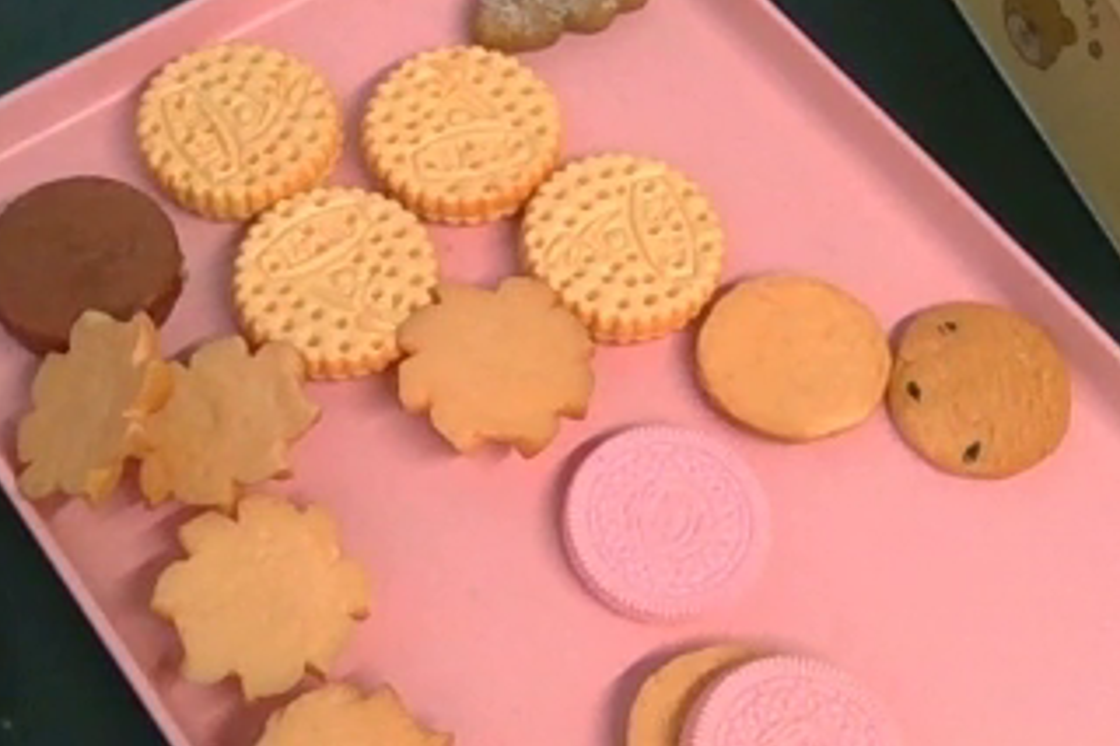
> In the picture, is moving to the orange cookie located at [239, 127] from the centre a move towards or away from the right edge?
Away from.
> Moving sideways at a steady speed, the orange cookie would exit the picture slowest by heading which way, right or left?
Right.
